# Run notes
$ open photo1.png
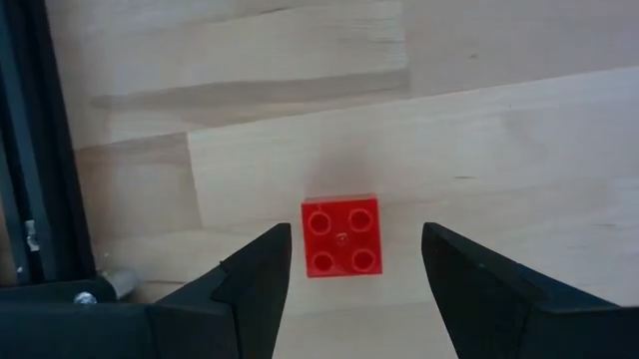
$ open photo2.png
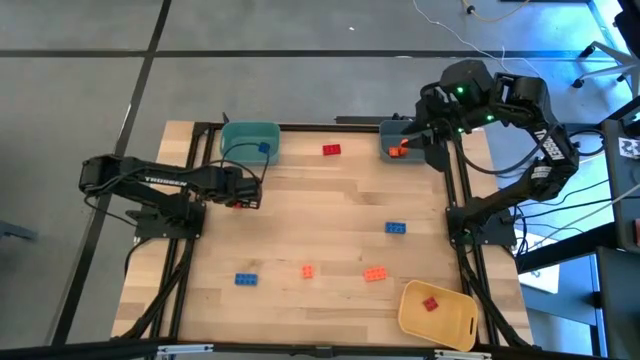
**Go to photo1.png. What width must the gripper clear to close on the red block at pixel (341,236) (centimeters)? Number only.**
3.1

